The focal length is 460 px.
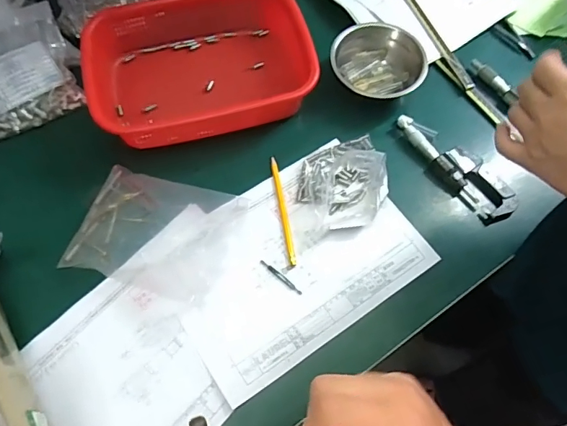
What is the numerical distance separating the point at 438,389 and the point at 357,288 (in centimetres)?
63.0

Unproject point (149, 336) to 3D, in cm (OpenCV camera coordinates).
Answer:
(-14.9, 13.8, 51.1)

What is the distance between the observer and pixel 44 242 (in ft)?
1.83

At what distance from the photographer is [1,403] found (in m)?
0.40

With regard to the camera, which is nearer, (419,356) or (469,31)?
(469,31)

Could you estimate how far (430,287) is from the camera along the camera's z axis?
60.6 cm

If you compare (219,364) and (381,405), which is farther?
(219,364)

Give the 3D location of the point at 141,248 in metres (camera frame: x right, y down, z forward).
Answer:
(-0.168, 0.042, 0.545)

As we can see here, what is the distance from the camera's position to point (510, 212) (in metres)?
0.57

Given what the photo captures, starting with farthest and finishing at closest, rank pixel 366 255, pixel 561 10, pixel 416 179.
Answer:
pixel 561 10 → pixel 416 179 → pixel 366 255

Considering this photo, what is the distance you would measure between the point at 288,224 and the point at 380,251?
0.383ft

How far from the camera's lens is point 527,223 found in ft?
1.82

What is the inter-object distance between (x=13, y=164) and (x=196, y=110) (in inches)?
9.68

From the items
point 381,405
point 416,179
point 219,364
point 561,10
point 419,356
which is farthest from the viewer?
point 419,356

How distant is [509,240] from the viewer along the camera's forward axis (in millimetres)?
559

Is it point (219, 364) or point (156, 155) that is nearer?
point (219, 364)

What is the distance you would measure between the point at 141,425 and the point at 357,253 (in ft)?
0.99

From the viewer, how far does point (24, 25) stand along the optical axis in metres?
0.61

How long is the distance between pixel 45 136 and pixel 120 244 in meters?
0.19

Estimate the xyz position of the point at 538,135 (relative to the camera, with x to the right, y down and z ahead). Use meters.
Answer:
(0.190, -0.058, 0.342)

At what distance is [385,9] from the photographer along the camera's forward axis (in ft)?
2.18

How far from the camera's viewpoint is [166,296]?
526mm

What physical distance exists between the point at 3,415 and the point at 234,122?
1.302 feet
